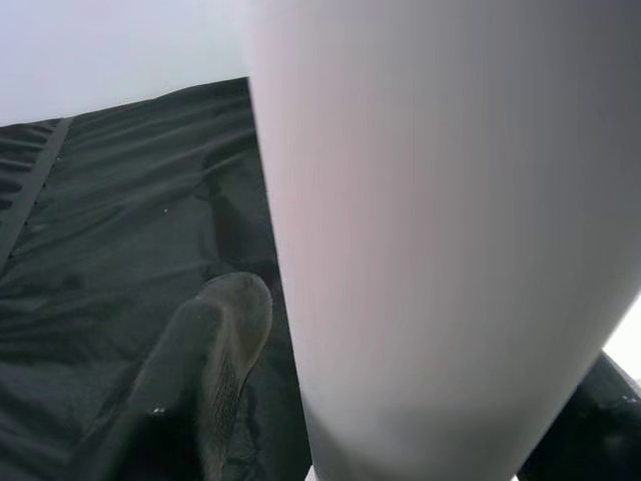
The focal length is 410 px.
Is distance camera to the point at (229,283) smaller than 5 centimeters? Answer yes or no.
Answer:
No
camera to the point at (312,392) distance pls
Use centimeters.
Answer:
6.6 centimeters
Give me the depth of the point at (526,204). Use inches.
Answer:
1.8 inches
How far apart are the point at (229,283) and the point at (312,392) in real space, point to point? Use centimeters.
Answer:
3.1 centimeters
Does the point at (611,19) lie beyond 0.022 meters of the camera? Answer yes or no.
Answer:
Yes
